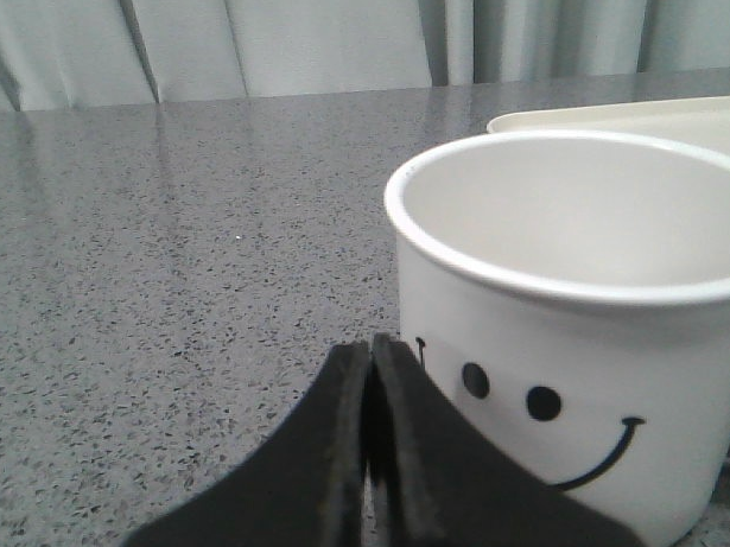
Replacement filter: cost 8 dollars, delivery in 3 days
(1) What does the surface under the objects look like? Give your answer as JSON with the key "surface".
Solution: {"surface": "grey with dark and light speckles"}
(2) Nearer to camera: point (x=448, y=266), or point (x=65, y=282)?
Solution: point (x=448, y=266)
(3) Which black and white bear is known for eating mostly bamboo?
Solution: The giant panda
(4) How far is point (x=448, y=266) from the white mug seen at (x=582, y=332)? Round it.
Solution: 3 centimeters
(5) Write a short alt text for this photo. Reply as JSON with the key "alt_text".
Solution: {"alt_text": "A white cup-like container with a smiling face, close to a dark gripper"}
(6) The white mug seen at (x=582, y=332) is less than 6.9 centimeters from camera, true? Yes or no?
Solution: no
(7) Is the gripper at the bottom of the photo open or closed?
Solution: The gripper looks closed.
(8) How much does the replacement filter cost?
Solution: 8 dollars
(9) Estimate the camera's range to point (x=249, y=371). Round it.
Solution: 22 centimeters
